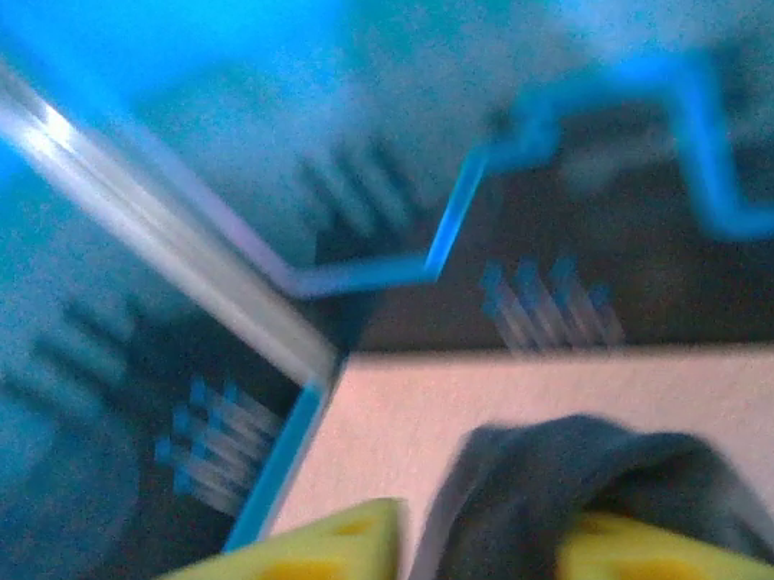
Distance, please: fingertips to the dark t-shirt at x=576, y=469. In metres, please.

0.02

